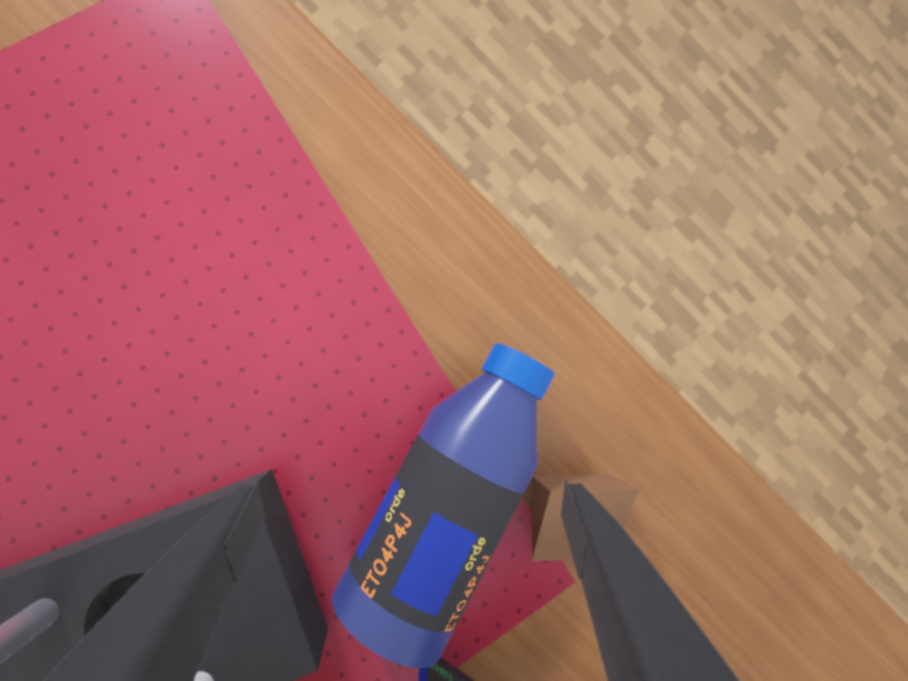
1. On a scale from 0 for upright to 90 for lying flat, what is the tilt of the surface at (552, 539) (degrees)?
55 degrees
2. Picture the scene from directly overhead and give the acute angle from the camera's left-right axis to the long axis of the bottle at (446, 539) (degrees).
62 degrees
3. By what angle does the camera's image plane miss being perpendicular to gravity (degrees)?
7 degrees
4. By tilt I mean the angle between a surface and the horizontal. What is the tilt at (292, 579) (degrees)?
89 degrees
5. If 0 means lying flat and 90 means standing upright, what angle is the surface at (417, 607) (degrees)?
4 degrees
